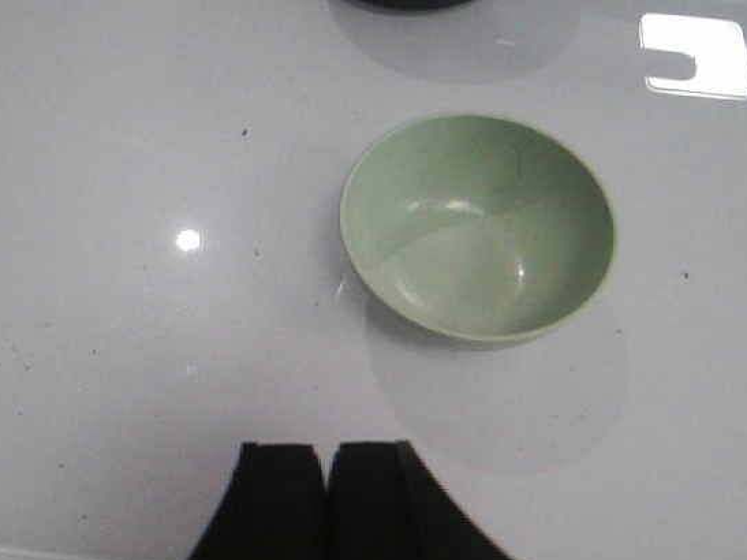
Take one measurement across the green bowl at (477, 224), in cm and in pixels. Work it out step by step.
True span ≈ 13.7 cm
Edges: (346, 184), (608, 271)
Span in the image = √((608 - 346)² + (271 - 184)²) = 276 px
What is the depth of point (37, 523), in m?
0.323
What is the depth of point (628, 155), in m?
0.423
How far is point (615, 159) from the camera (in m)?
0.422
